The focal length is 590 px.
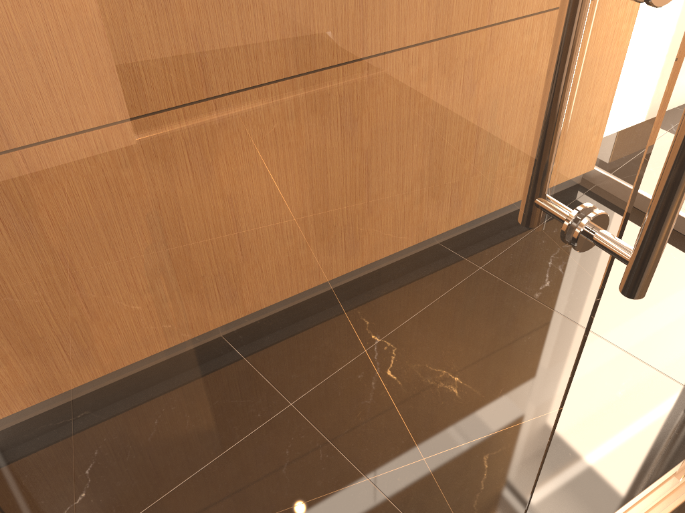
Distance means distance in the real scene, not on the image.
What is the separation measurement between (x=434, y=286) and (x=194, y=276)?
225 mm

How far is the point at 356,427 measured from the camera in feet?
1.89

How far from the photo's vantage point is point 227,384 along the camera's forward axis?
0.44 m

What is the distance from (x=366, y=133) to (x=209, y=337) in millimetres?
173

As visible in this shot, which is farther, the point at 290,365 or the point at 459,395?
the point at 459,395

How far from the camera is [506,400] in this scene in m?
0.73

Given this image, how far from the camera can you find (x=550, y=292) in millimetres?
637

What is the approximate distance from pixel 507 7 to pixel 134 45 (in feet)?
0.79

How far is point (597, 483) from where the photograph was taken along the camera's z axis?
67.6 inches

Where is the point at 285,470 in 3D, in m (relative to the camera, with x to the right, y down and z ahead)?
(-0.05, 0.20, 0.55)

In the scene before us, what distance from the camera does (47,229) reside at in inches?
12.0

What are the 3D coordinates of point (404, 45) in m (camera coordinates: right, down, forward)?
(0.04, -0.13, 0.36)

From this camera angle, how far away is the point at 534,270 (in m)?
0.59

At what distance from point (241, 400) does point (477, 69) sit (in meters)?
0.30

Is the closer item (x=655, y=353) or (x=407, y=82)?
(x=407, y=82)

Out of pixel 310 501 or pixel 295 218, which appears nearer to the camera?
pixel 295 218

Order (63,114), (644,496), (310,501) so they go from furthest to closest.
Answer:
1. (644,496)
2. (310,501)
3. (63,114)

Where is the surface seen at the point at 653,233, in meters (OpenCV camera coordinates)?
(0.27, -0.02, 0.52)

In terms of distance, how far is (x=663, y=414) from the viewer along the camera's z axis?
1892mm

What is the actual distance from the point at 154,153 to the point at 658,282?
8.10 feet

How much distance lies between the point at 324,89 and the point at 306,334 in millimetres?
195

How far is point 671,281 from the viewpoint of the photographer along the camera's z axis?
2368 mm

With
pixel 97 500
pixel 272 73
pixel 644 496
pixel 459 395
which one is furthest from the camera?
pixel 644 496
